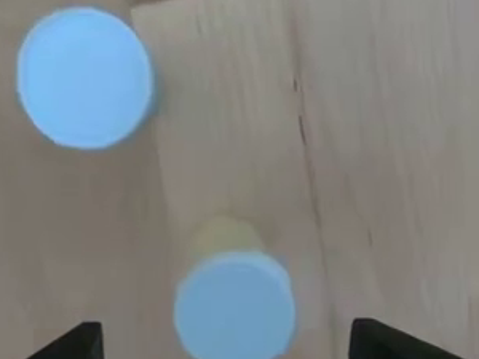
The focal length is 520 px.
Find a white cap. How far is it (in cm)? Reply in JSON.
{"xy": [85, 75], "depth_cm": 9.6}
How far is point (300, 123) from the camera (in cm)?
15.8
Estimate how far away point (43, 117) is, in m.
0.10
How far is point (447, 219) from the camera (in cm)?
16.5
